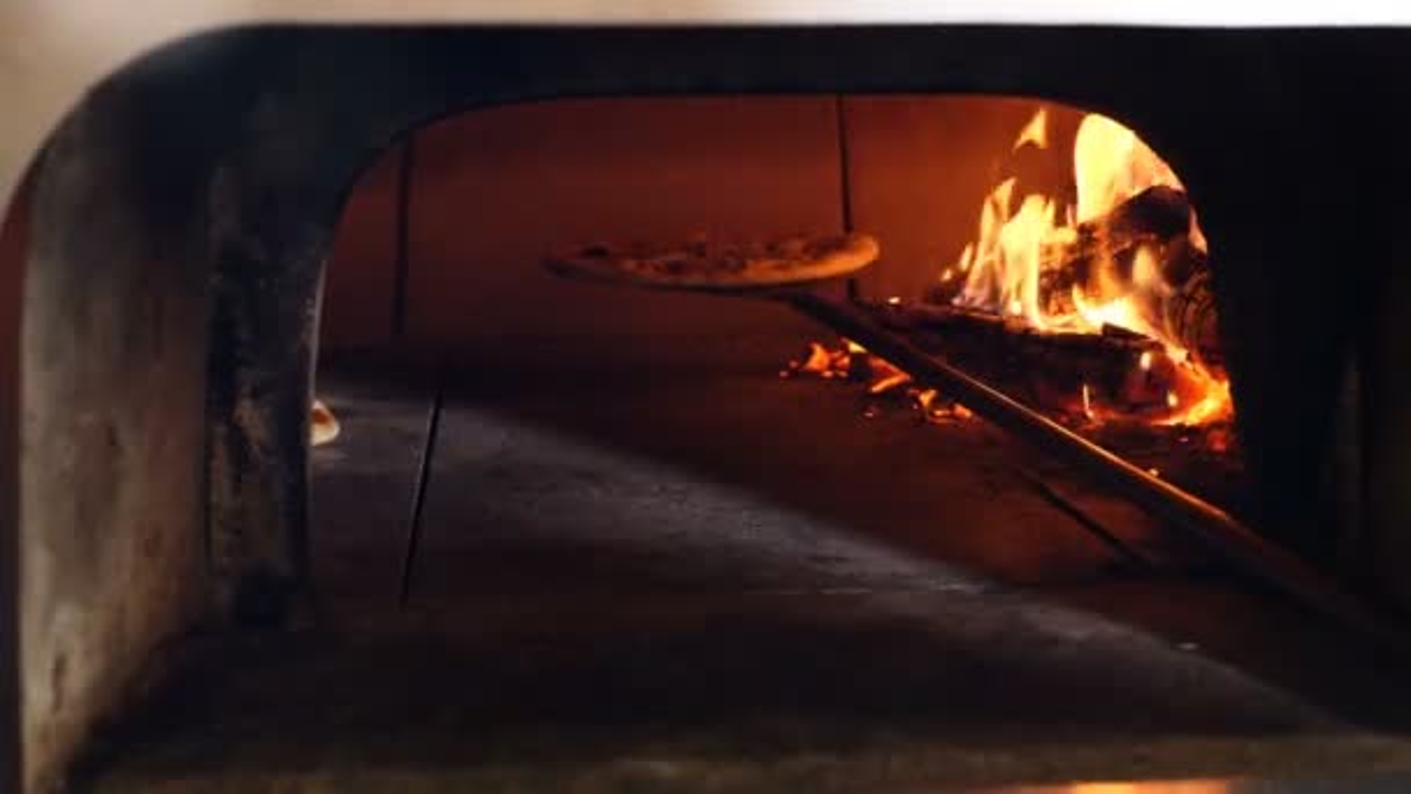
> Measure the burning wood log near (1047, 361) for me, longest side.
0.32 meters
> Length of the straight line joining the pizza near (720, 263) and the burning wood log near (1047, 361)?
0.35 meters
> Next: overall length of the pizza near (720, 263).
0.32 meters
